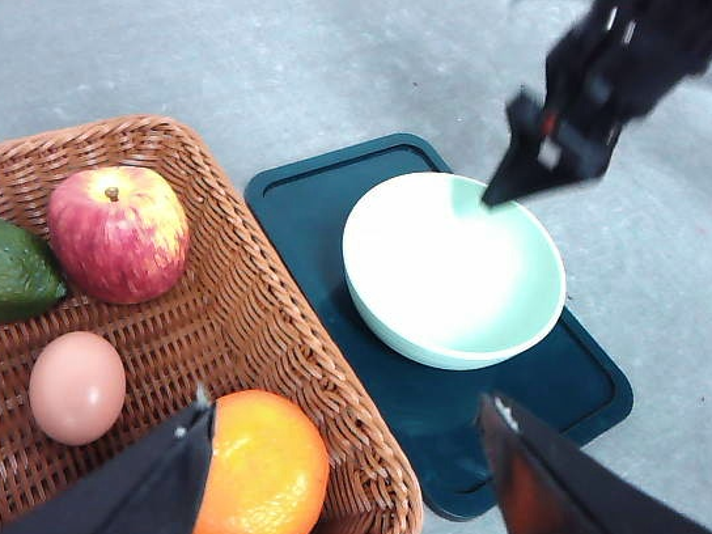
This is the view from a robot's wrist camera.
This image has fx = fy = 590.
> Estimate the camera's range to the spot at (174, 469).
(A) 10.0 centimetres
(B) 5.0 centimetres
A
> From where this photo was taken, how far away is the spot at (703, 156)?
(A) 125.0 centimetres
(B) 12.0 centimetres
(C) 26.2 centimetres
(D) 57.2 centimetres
D
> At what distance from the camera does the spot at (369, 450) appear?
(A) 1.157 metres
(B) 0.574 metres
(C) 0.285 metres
C
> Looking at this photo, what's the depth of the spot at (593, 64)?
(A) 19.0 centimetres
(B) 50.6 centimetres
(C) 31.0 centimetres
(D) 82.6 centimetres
C
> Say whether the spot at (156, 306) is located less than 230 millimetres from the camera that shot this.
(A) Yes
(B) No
B
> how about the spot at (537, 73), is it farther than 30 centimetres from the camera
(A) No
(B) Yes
B
